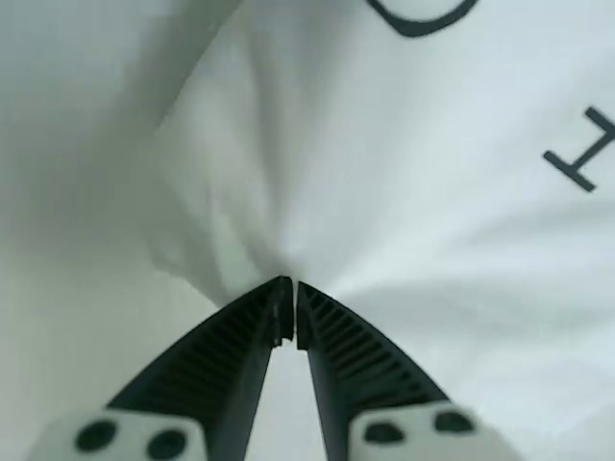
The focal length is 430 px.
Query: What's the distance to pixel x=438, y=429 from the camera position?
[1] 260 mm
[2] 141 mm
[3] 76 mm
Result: 3
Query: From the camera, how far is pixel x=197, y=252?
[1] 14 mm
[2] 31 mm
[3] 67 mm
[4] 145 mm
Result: 4
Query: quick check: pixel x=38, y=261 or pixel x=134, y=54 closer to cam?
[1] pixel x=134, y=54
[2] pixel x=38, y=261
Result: 1
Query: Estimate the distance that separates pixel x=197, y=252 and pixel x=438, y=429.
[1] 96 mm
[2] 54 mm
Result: 1
